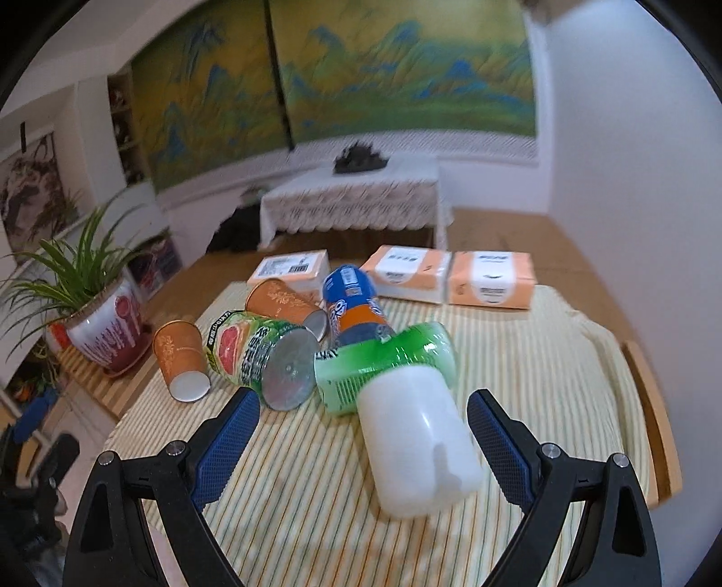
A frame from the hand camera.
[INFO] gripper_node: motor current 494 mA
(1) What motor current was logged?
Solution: The logged motor current was 494 mA.
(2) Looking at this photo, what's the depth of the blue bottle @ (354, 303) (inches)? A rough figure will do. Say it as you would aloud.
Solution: Eleven inches.
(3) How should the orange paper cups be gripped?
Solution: Grip them gently so that the thin sides don't get crushed.
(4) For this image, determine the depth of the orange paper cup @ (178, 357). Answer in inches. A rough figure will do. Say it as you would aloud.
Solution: Ten inches.
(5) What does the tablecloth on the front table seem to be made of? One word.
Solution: Fabric
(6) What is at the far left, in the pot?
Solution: A leafy green plant
